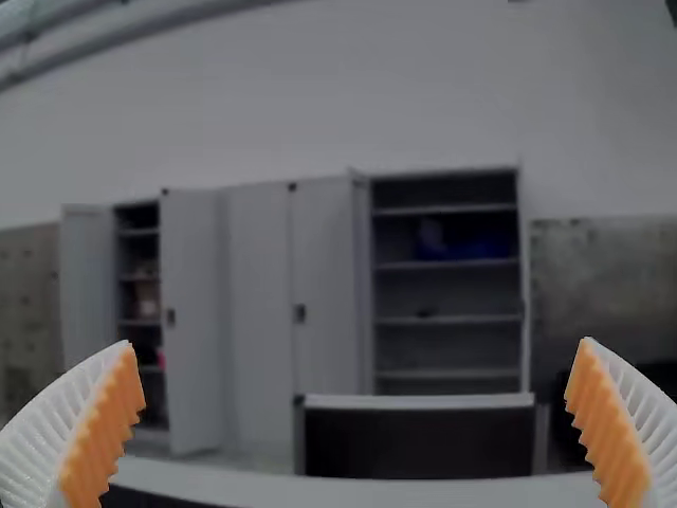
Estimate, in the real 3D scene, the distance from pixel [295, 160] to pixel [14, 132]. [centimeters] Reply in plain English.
distance from pixel [295, 160] to pixel [14, 132] is roughly 277.2 cm
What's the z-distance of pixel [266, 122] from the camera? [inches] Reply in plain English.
The distance from the camera to pixel [266, 122] is 154.2 in.
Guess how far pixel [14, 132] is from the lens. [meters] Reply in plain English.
The range from the camera to pixel [14, 132] is 4.362 m.
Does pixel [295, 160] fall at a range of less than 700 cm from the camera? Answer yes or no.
yes
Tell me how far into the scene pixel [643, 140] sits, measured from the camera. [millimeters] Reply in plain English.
The camera sees pixel [643, 140] at a depth of 3424 mm.
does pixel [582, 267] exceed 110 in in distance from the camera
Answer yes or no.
yes
